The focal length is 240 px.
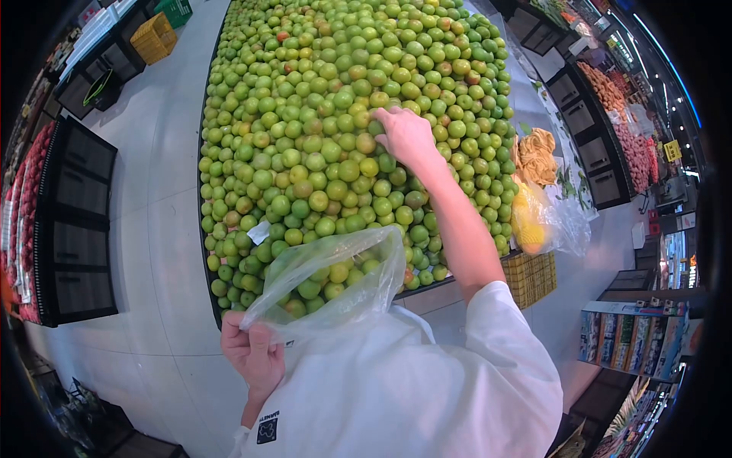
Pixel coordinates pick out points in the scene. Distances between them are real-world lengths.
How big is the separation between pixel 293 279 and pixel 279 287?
0.059 feet

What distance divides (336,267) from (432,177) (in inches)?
8.36

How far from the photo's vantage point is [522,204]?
0.530 m

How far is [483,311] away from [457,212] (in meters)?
0.146

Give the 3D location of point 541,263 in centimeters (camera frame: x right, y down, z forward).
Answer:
(104.6, 16.2, 101.2)

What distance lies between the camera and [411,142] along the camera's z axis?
1.061 feet

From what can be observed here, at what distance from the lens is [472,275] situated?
32.7 centimetres

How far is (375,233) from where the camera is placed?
0.283 meters

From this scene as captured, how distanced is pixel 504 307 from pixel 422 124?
292 mm

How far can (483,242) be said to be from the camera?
31.5 cm

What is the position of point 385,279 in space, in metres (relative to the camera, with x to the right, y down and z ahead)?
(0.043, 0.067, 0.347)

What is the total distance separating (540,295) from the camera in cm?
99.3

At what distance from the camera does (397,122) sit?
325 mm

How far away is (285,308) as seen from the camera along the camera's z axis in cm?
37.8

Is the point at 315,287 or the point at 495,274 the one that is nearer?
the point at 495,274

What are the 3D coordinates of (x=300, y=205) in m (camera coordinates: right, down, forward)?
(-0.104, -0.054, 0.427)

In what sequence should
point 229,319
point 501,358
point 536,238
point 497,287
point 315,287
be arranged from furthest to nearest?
point 536,238
point 315,287
point 497,287
point 229,319
point 501,358

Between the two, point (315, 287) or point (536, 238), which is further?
point (536, 238)

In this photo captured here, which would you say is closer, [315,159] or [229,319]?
[229,319]

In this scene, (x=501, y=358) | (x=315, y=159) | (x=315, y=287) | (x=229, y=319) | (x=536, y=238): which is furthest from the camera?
(x=536, y=238)

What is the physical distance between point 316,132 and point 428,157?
0.754ft

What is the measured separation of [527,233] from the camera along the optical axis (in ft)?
1.664

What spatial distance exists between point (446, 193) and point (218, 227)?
47.0 centimetres
